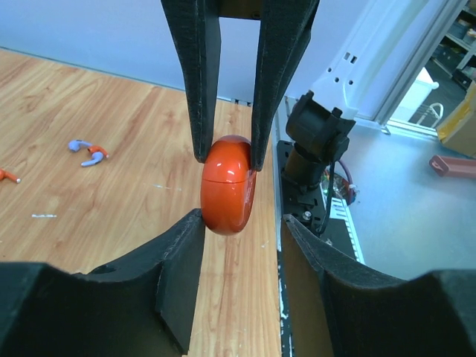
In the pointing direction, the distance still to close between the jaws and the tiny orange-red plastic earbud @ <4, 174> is 156 millimeters.
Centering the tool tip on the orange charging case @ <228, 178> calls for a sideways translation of 5 millimeters left.
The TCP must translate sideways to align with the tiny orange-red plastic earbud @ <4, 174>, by 311 millimeters left.
